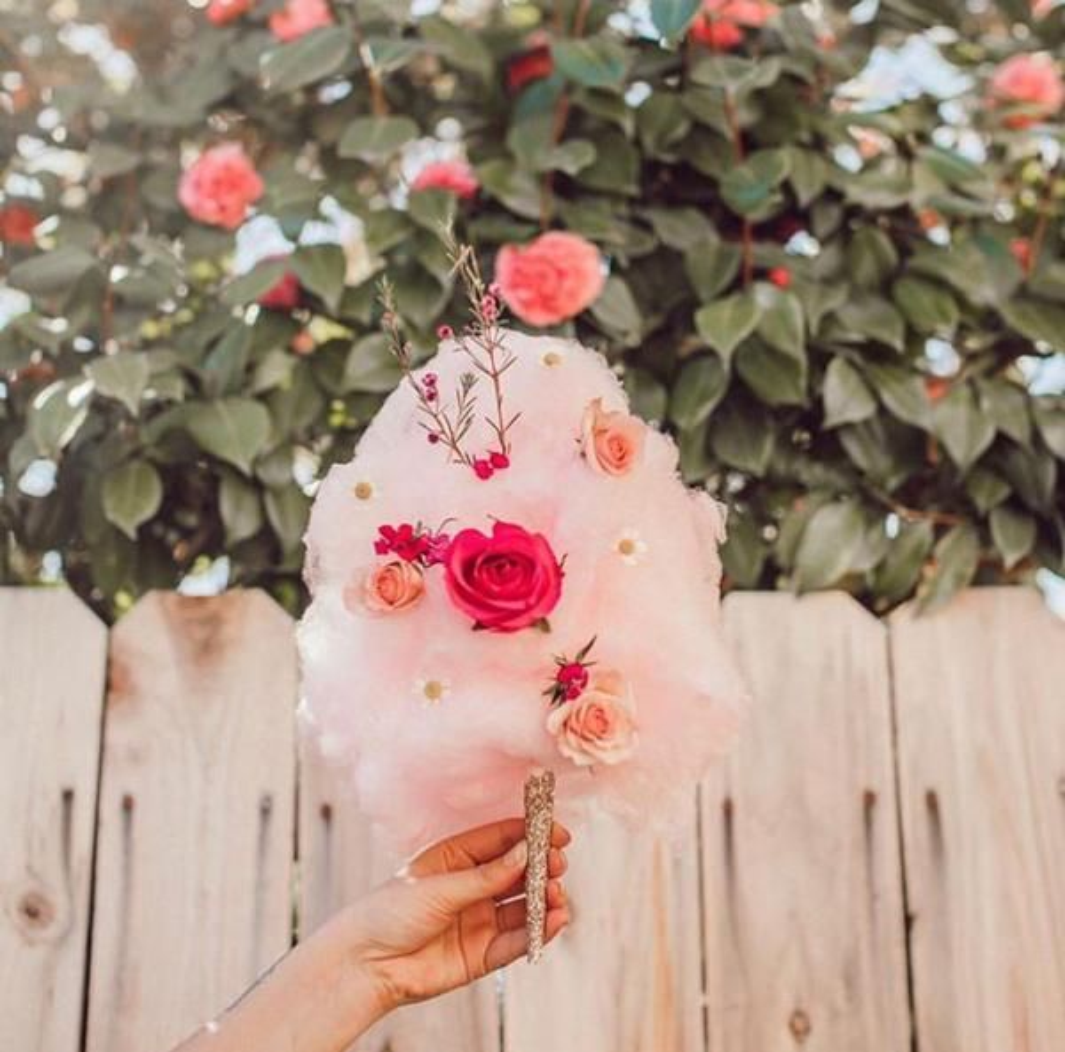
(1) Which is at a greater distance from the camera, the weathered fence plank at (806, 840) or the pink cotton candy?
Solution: The weathered fence plank.
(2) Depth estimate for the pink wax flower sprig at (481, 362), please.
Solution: 1.34 meters.
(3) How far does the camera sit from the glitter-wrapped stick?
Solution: 1.29 meters.
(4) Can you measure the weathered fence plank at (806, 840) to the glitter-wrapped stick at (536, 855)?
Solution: 0.46 meters.
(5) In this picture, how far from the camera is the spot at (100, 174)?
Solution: 1.92 meters.
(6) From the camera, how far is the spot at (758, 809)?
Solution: 1.70 meters.
